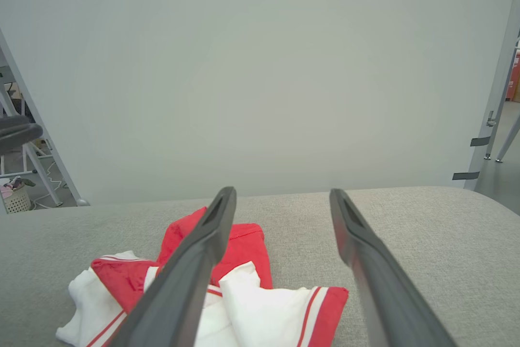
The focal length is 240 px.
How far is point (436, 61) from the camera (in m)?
0.490
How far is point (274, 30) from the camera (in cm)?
49.5
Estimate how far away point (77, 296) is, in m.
0.241
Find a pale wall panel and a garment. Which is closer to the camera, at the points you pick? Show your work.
Pale wall panel: at (255, 96), depth ≈ 56.0 cm
Garment: at (241, 246), depth ≈ 27.0 cm
Compare the depths: 27.0 < 56.0
Closer to the camera: garment
